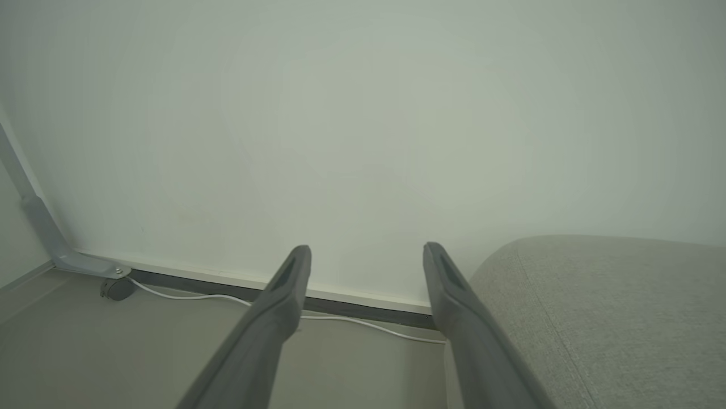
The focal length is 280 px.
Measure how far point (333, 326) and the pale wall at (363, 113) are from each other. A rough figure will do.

46cm.

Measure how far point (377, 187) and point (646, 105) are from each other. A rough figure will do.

41cm.

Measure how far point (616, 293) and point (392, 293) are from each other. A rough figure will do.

44cm.

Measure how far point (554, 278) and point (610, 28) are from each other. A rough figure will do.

34cm.

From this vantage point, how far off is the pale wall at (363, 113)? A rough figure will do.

45cm.

